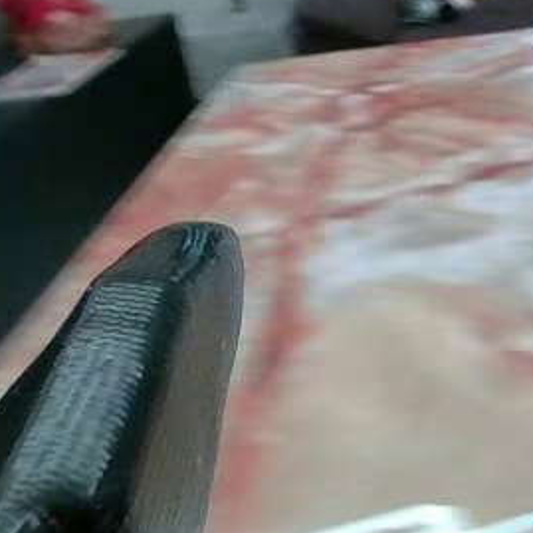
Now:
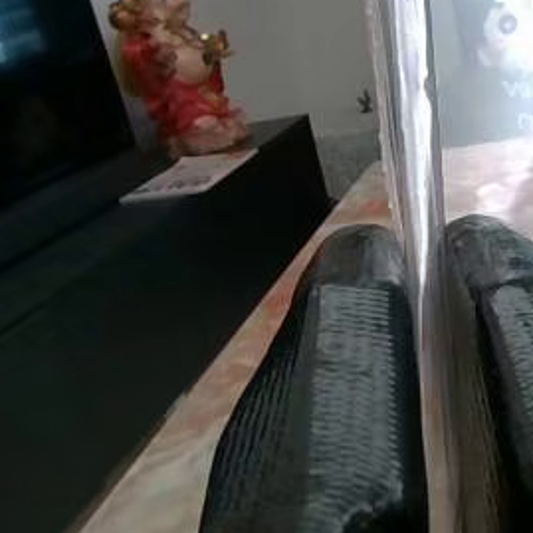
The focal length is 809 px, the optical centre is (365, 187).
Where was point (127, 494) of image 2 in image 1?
out of view
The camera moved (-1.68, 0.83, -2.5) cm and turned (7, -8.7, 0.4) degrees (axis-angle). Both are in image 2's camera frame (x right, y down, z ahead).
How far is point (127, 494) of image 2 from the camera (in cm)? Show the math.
Same point in image 1: out of view, so can't triangulate
Depth ≈ 38.8 cm
